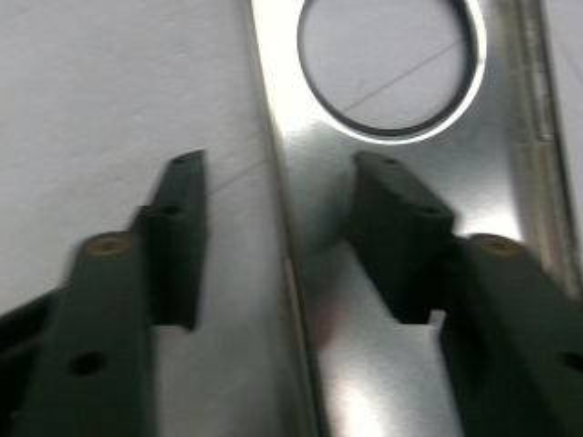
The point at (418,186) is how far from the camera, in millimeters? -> I'd say 84 mm.
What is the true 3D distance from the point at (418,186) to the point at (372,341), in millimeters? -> Roughly 50 mm.
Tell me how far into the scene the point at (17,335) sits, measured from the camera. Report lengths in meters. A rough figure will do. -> The point at (17,335) sits about 0.06 m away.
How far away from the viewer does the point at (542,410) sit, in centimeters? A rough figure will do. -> Approximately 5 cm.
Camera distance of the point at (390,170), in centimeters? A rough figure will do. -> Close to 9 cm.
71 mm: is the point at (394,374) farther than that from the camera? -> Yes
